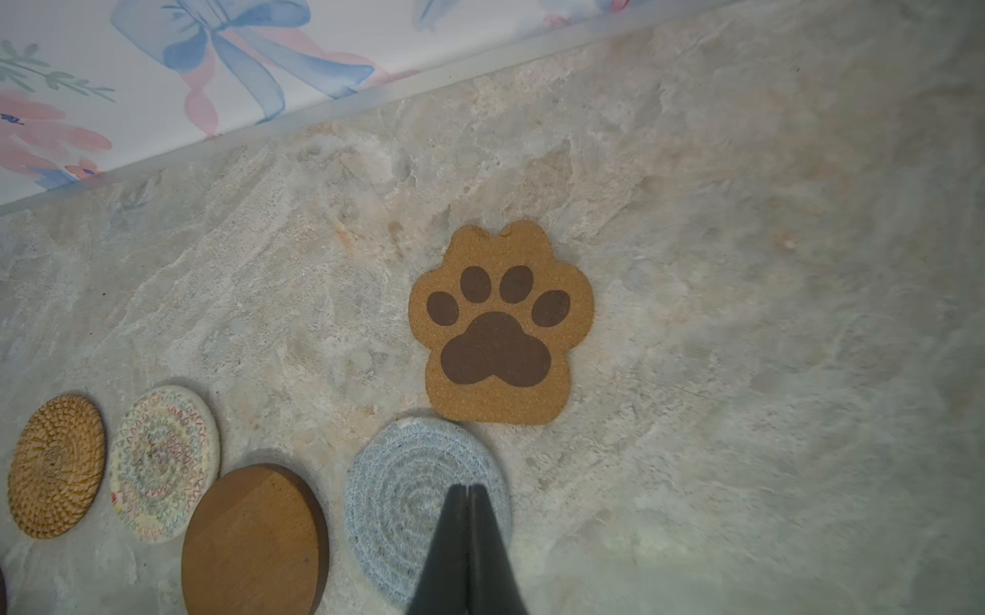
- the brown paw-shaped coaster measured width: 4.6 in.
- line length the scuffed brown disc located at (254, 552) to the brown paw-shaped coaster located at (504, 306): 8.7 in.
